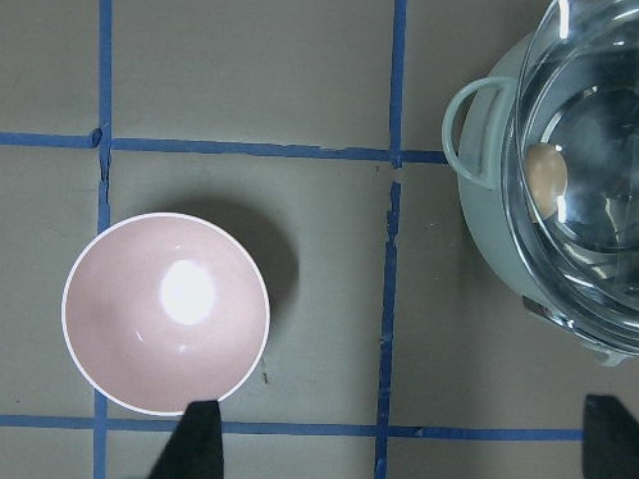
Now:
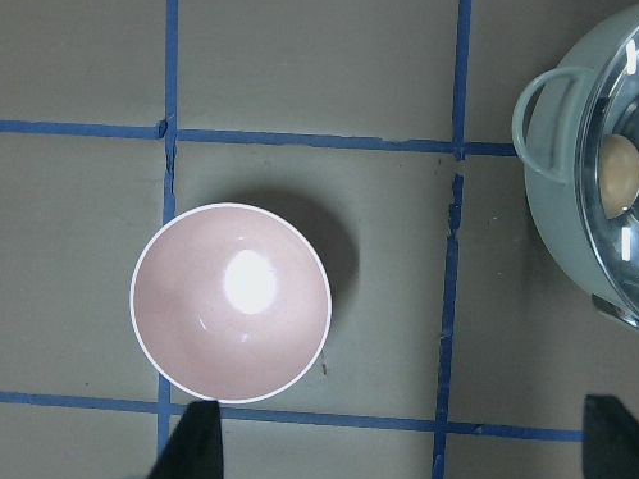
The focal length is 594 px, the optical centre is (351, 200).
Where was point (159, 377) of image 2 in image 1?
[94, 391]
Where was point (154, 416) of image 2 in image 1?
[90, 432]
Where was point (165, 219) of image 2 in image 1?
[99, 230]
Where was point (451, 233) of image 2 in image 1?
[389, 240]
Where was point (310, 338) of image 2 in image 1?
[249, 347]
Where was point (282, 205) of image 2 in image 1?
[220, 214]
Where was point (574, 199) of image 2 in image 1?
[501, 203]
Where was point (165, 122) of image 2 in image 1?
[100, 131]
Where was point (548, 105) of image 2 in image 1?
[478, 114]
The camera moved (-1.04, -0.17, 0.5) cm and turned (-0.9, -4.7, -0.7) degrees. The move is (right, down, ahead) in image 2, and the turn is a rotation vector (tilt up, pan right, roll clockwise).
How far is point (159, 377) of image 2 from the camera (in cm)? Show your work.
In image 1: (94, 391)
Lens distortion: small
With the camera's turn undone = (94, 391) rotated by (0.9, 4.7, 0.7) degrees = (149, 372)
Parallax in x = 149 − 159 = -10 px
Pixels from centre = 149 − 351 = -202 px
Depth = (focal length × move right − pixels from centre × move ahead) ÷ parallax = (594 × (-1.04) − (-202) × 0.5) ÷ (-10) = (-617.76 − (-101)) ÷ (-10) = -516.76 ÷ (-10) = 51.7 cm
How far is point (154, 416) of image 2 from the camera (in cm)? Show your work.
In image 1: (90, 432)
Lens distortion: small
With the camera's turn undone = (90, 432) rotated by (0.9, 4.7, 0.7) degrees = (145, 411)
Parallax in x = 145 − 154 = -9 px, too small to triangulate
Estimated depth ≈ 52.0 cm
